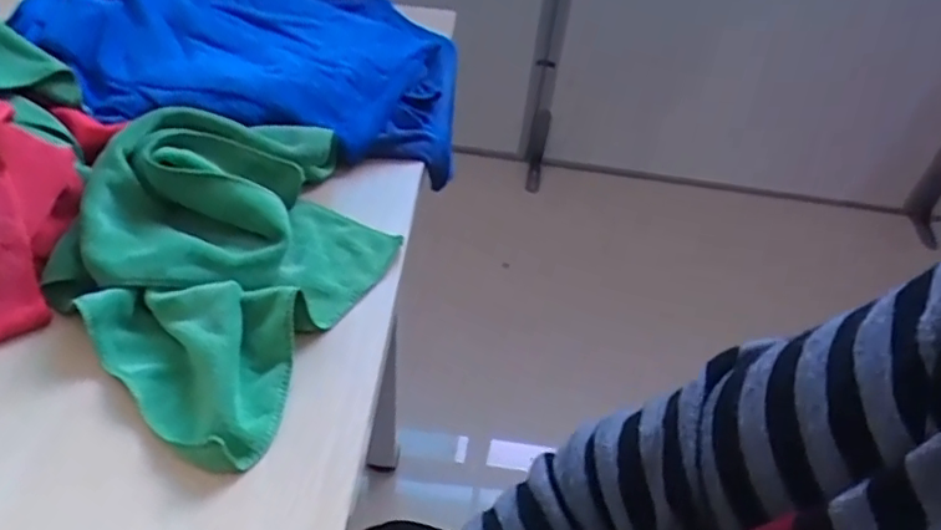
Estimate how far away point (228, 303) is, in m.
0.521
